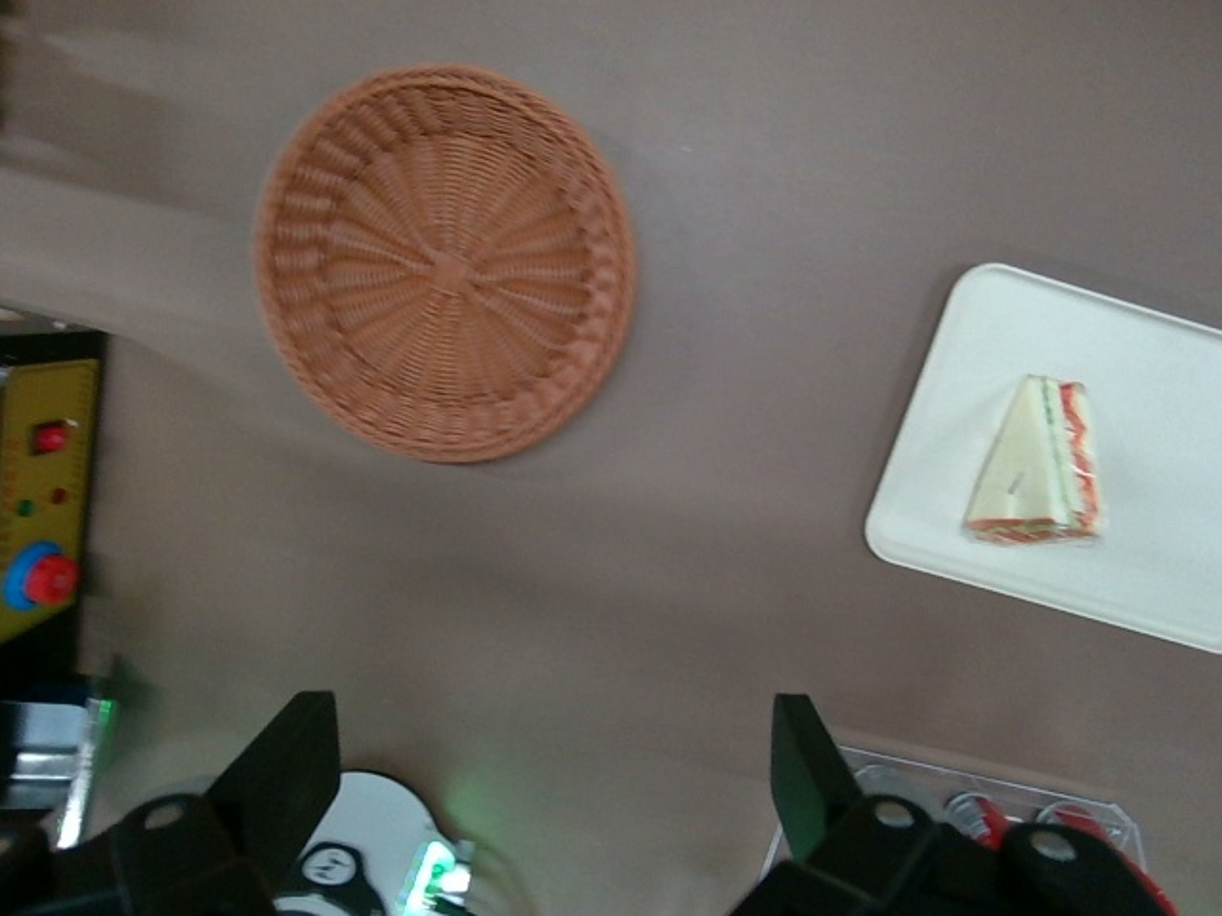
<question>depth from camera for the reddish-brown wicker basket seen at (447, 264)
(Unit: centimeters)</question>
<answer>Roughly 60.1 cm.</answer>
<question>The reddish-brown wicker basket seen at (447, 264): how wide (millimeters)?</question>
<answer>Probably around 290 mm.</answer>
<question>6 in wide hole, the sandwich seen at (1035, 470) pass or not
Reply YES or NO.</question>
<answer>YES.</answer>
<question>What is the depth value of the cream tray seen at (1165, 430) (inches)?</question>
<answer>24.7 in.</answer>
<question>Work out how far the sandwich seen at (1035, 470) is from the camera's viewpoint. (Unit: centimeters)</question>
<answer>Close to 57.2 cm.</answer>
